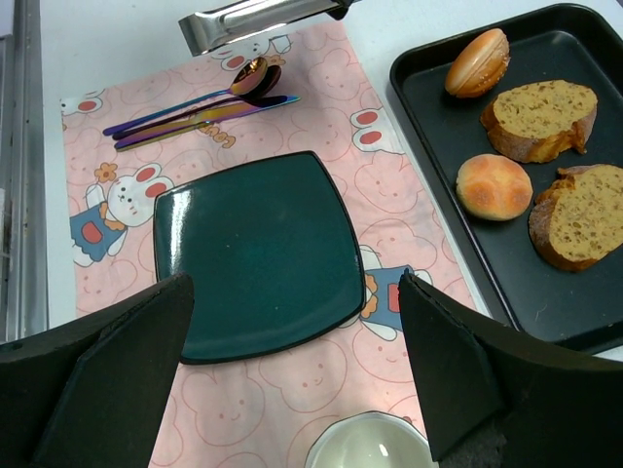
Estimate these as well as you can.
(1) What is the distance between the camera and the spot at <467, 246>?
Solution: It's 35.4 cm away.
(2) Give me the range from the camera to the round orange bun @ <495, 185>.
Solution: 33.6 cm from the camera.
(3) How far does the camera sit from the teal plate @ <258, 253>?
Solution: Roughly 35.6 cm from the viewpoint.
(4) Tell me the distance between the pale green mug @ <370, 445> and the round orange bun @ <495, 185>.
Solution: ~24.2 cm
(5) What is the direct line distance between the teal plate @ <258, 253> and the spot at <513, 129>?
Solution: About 27.5 cm.
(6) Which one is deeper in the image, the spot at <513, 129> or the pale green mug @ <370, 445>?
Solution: That's the spot at <513, 129>.
